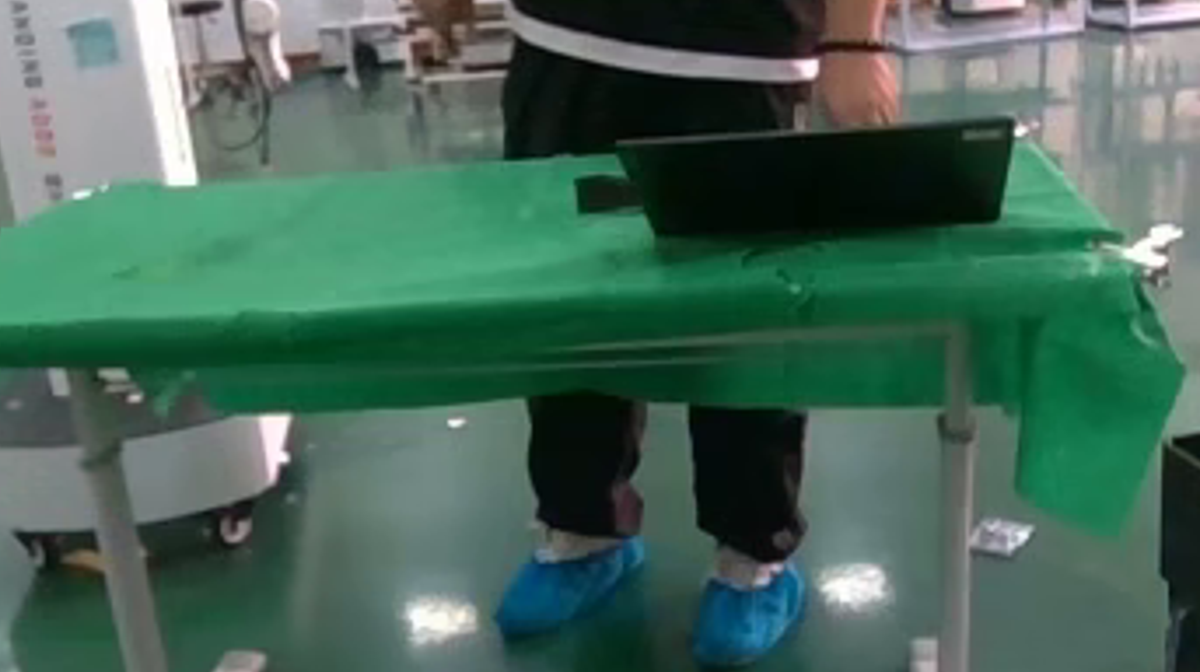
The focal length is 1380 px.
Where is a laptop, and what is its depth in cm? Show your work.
Pixel: (914, 173)
Edges: (637, 193), (1010, 170)
Apparent span = sqrt((1010 - 637)^2 + (193 - 170)^2) = 374 px
True span ≈ 32.3 cm
Distance = focal length * true span / apparent span = 1380 * 32.3 / 374 = 119.2 cm
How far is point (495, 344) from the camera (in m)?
1.19
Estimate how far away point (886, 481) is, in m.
2.48
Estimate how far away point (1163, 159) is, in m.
4.34
